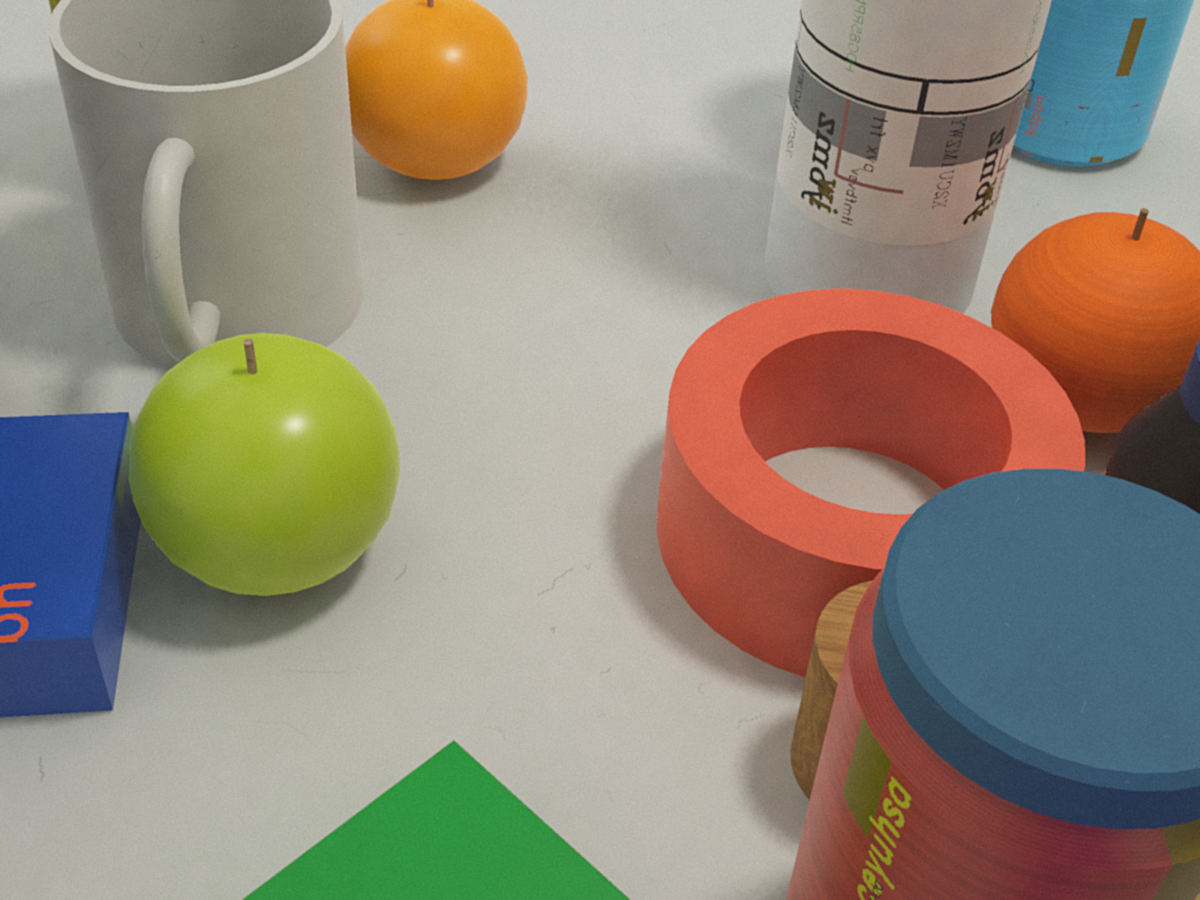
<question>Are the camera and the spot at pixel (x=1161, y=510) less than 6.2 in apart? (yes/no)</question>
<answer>no</answer>
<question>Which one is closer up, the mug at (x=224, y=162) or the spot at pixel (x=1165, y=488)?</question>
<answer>the spot at pixel (x=1165, y=488)</answer>
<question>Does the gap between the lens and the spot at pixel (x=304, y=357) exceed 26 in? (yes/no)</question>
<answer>no</answer>
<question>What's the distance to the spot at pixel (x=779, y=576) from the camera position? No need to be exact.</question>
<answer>roughly 16 in</answer>
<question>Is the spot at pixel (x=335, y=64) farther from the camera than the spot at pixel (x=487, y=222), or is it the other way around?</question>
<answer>the spot at pixel (x=487, y=222)</answer>
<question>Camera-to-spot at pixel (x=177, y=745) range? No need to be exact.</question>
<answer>roughly 16 in</answer>
